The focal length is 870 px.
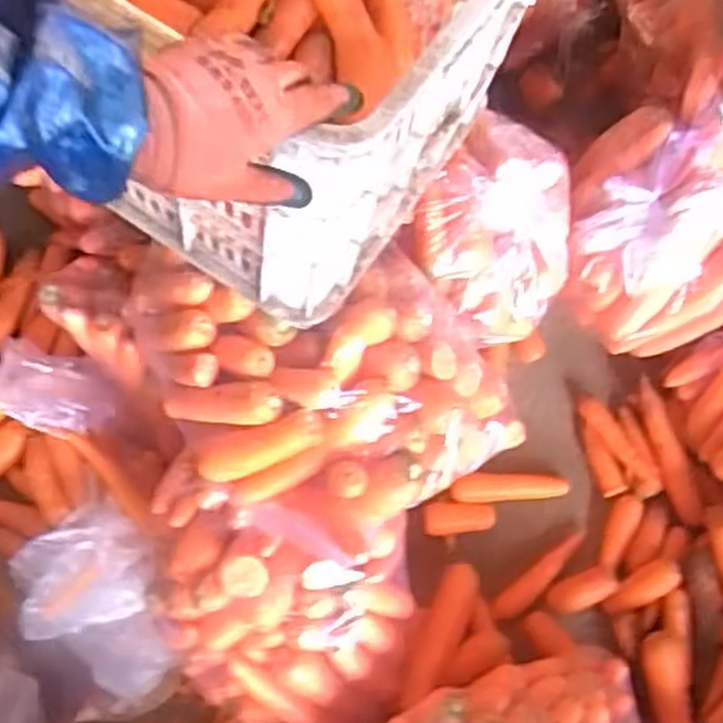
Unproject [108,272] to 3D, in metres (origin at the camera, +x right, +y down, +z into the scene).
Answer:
(-0.323, -0.113, 1.129)

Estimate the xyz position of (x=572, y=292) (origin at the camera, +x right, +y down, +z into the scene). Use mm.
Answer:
(260, -85, 1072)

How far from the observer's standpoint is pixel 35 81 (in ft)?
1.394

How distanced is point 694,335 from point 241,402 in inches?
22.39

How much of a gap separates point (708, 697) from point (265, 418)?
716mm

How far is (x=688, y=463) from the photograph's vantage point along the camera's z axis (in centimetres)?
115.8

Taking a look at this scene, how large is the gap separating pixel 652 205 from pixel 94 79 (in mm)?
705

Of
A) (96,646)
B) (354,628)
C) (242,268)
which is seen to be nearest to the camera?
(242,268)

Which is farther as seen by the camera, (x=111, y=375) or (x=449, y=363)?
(x=111, y=375)

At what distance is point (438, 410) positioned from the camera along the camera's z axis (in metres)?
0.852

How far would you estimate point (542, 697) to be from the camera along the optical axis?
948 mm

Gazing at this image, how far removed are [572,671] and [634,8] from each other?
2.795ft

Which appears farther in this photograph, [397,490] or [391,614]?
[391,614]

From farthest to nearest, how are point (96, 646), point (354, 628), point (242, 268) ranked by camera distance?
1. point (96, 646)
2. point (354, 628)
3. point (242, 268)

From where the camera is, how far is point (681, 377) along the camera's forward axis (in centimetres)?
110.1

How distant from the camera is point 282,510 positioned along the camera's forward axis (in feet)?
2.880

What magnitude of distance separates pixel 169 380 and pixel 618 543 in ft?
2.043

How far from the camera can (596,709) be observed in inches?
36.79

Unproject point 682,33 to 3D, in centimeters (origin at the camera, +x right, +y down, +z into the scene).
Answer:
(39.4, -40.1, 108.2)

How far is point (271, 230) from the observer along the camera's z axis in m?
0.675

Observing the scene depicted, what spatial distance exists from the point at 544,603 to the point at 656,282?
44.7 centimetres

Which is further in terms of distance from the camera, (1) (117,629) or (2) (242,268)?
(1) (117,629)

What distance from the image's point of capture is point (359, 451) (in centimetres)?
82.7
